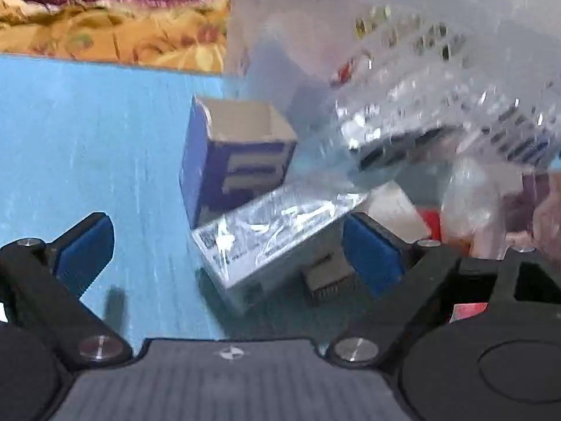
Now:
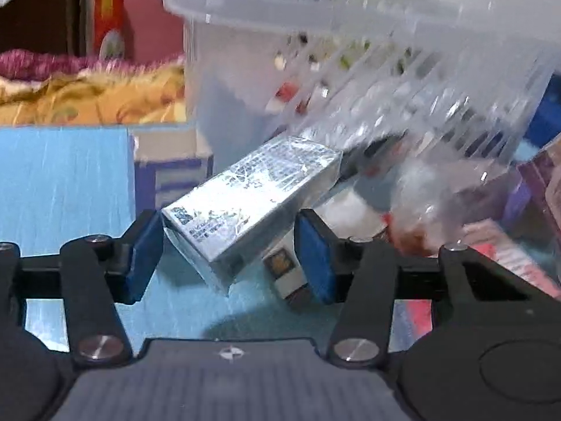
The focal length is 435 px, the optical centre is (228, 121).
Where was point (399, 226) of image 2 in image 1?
[450, 228]
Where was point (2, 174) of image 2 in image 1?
[18, 110]
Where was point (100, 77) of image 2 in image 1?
[119, 7]
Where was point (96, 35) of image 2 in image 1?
out of view
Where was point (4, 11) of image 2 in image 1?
out of view
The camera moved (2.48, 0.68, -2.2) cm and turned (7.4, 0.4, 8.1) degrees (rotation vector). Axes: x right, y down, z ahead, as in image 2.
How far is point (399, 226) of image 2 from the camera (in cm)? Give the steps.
In image 1: (450, 228)
Lens distortion: too large to triangulate
Estimated depth ≈ 18.8 cm
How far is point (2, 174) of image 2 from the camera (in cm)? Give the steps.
In image 1: (18, 110)
Lens distortion: too large to triangulate
Estimated depth ≈ 25.8 cm
